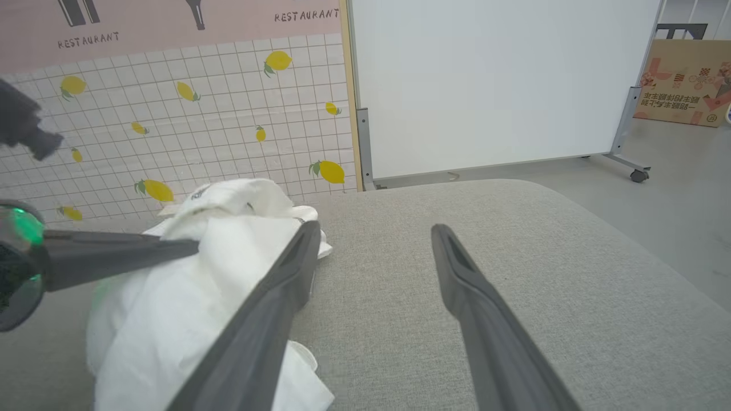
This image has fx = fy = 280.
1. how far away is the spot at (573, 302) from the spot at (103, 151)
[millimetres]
1207 mm
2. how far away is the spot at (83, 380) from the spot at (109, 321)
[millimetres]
105 mm
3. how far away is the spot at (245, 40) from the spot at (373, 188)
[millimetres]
656 mm
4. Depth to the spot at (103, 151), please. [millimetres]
856 mm
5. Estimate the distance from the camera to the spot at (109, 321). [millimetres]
172 mm
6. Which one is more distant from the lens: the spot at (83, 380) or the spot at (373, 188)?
The spot at (373, 188)
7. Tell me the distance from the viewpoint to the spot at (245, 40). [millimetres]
761 mm
